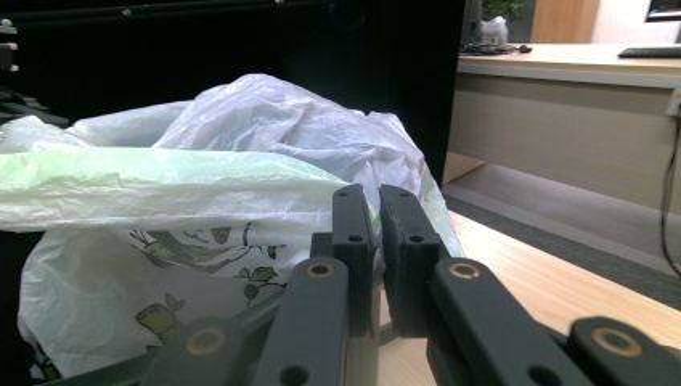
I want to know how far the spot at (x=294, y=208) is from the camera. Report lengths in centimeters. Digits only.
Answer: 14
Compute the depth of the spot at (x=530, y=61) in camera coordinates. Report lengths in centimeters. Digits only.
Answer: 145
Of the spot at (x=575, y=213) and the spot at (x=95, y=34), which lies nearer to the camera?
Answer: spot at (x=95, y=34)
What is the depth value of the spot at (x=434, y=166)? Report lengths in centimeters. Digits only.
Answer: 164
